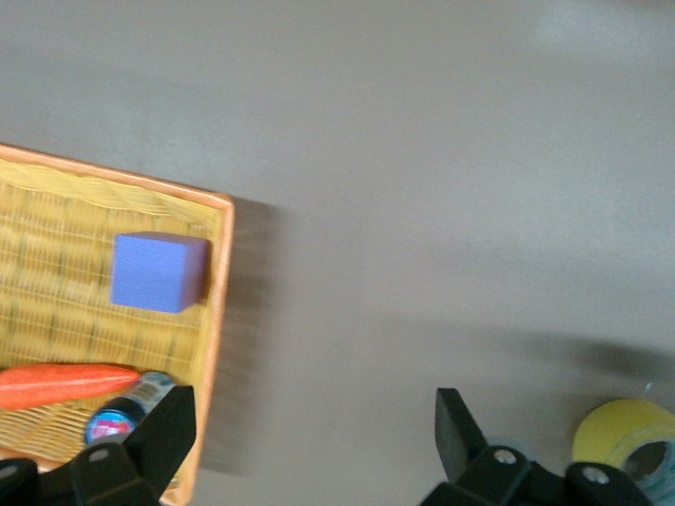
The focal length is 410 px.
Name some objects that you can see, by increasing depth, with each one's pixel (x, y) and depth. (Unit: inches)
1. small dark bottle: [120, 415]; 13.2 in
2. blue block: [161, 272]; 13.4 in
3. yellow tape roll: [615, 430]; 14.9 in
4. orange carrot: [21, 387]; 15.4 in
5. yellow wicker basket: [60, 218]; 15.9 in

